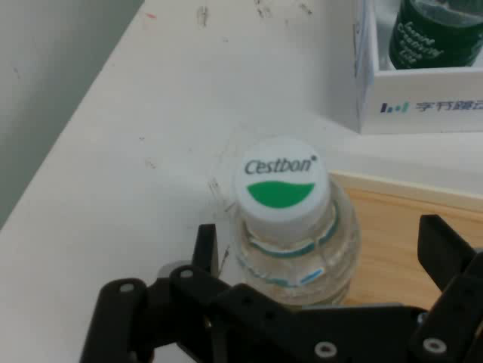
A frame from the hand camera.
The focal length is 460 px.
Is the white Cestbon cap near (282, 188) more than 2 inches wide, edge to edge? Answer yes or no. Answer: No
